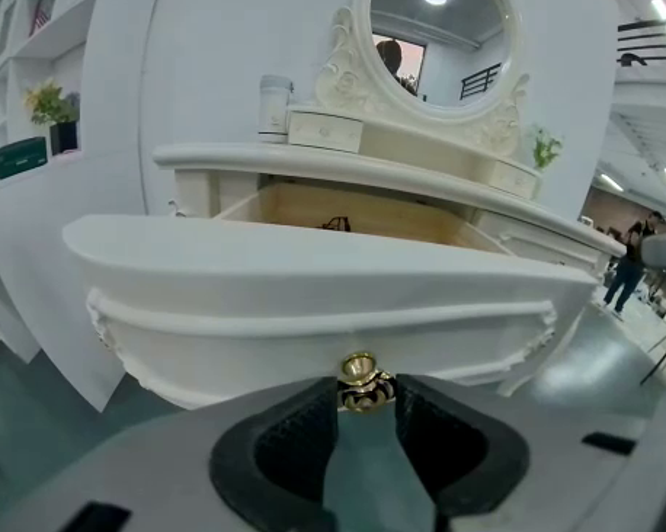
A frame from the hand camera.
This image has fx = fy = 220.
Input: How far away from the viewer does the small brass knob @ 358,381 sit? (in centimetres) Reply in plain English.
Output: The small brass knob @ 358,381 appears at a camera distance of 9.9 centimetres.
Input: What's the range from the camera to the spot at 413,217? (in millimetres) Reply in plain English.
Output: The depth of the spot at 413,217 is 364 millimetres.
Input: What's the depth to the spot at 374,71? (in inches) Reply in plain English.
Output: The spot at 374,71 is at a depth of 18.7 inches.
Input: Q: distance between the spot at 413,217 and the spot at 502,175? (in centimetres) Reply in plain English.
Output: The distance separating the spot at 413,217 and the spot at 502,175 is roughly 39.6 centimetres.
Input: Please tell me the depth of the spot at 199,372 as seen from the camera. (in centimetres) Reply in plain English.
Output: The spot at 199,372 has a depth from the camera of 10.3 centimetres.
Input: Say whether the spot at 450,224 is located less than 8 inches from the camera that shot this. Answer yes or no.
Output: no
